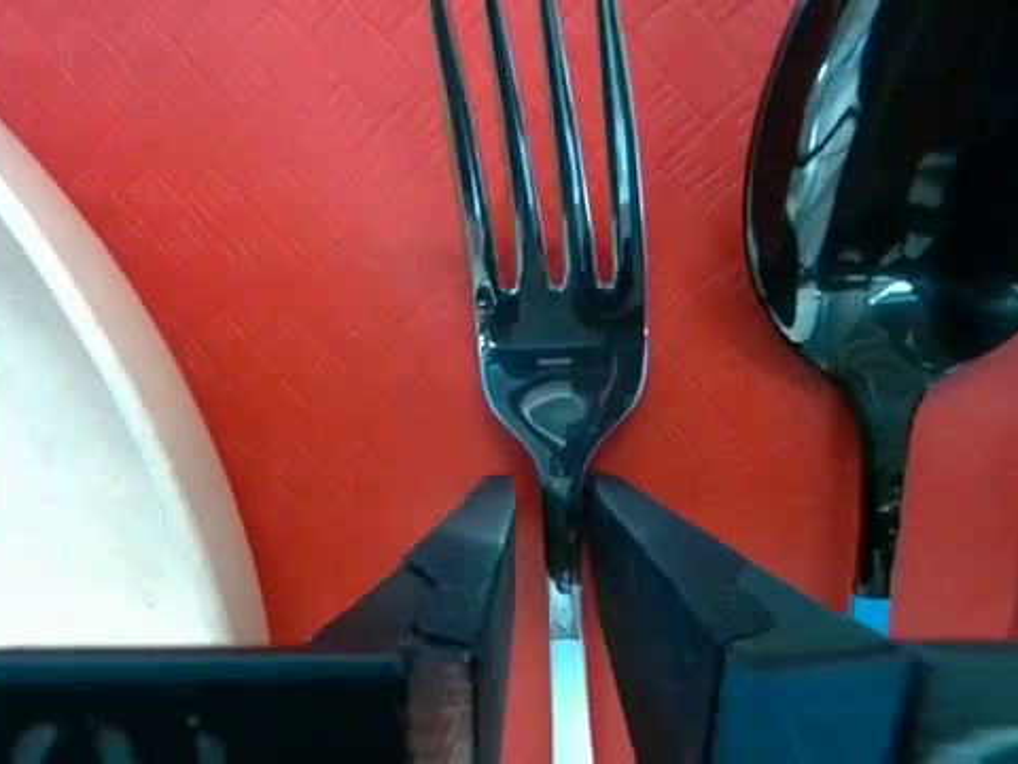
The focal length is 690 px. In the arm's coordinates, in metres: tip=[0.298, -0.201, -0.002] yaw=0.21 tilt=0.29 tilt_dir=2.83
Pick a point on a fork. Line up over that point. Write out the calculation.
Fork: pixel (563, 366)
Going straight down, the gripper lands at: (558, 503)
Gap right in the picture ~ 0.002 m
Gap up in the picture ~ 0.023 m
Picture right, in the arm's axes = (cos(yaw), sin(yaw)) = (cos(0.21), sin(0.21)) = (0.978, 0.208)
Picture up, in the arm's axes = (-sin(yaw), cos(yaw)) = (-0.208, 0.978)
Move = gap right * picture right + gap up * picture up = 0.002 * (0.978, 0.208) + 0.023 * (-0.208, 0.978) = (-0.003, 0.023) m
New position = tip + move = (0.298, -0.201) + (-0.003, 0.023) = (0.295, -0.178) m
Length of the move = sqrt((-0.003)**2 + 0.023**2) = 0.023 m
Lined up already (within 0.02 m)? 0.023 >= 0.02, so no
